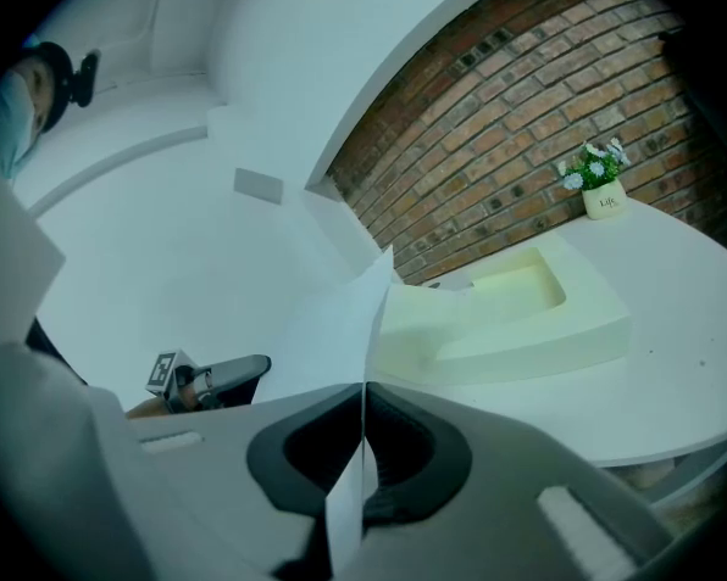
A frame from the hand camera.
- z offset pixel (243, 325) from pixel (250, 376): 13.3 inches.
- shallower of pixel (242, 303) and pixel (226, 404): Pixel (226, 404).
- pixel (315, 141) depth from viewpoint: 22.2 inches.
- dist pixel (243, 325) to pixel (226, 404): 15.8 inches.
